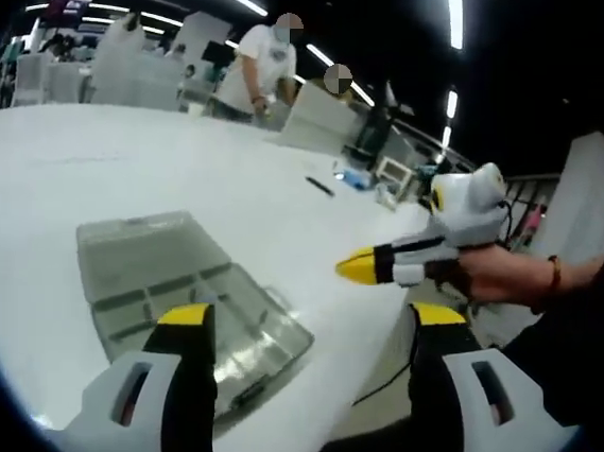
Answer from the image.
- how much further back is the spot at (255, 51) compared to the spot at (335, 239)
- 66 centimeters
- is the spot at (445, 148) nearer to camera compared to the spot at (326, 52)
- no
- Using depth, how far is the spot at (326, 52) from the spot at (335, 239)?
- 487 centimeters
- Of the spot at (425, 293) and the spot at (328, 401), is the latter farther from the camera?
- no
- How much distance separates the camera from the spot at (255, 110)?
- 135 centimeters
